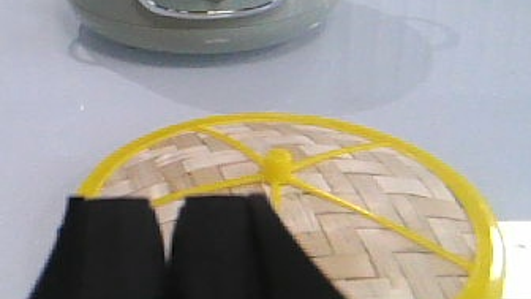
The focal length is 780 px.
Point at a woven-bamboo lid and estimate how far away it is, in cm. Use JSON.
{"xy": [394, 227], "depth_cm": 37.6}
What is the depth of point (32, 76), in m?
0.614
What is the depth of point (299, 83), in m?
0.591
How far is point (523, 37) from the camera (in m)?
0.656
